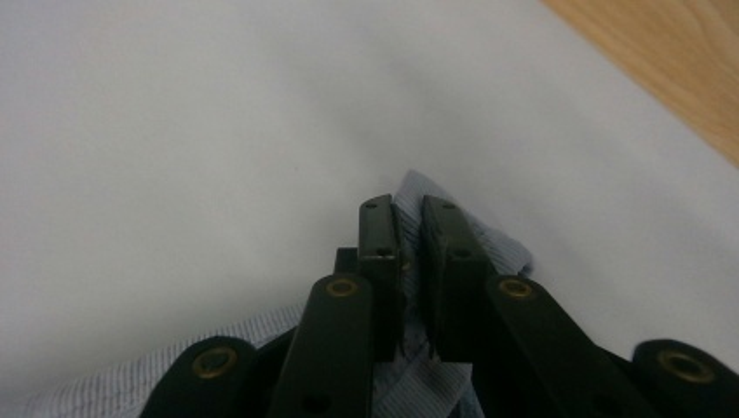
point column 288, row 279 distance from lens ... 4.4 inches
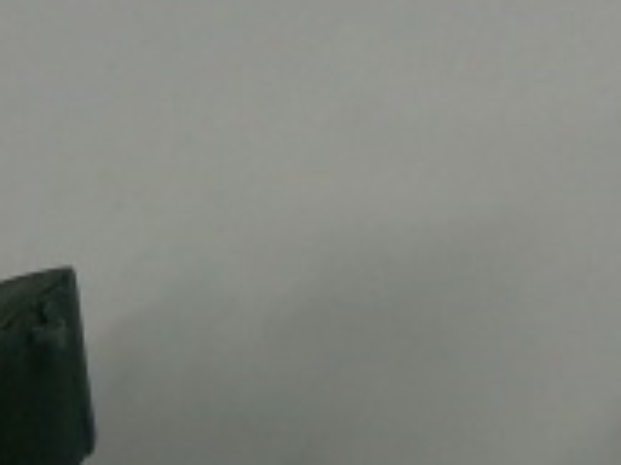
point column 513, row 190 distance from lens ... 6.0 inches
